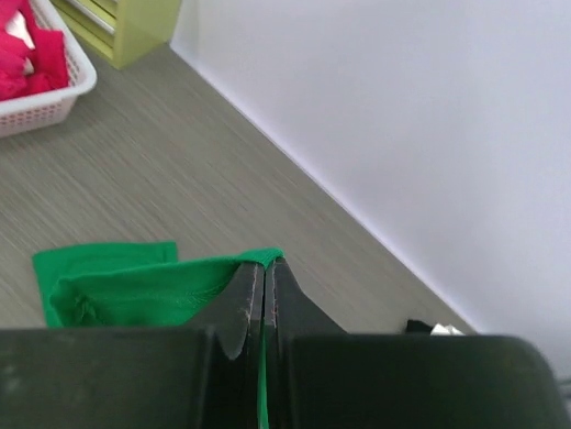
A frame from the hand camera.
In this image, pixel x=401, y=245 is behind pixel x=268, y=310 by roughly 68.3 cm.
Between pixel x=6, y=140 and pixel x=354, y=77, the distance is 51.3 cm.
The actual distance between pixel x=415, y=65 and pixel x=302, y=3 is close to 19.1 cm.
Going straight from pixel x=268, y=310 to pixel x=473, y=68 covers 55.7 cm.
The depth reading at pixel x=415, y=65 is 58.9 cm.
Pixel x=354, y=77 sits 65.1 cm from the camera.
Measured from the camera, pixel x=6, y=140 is 59.2 cm away.
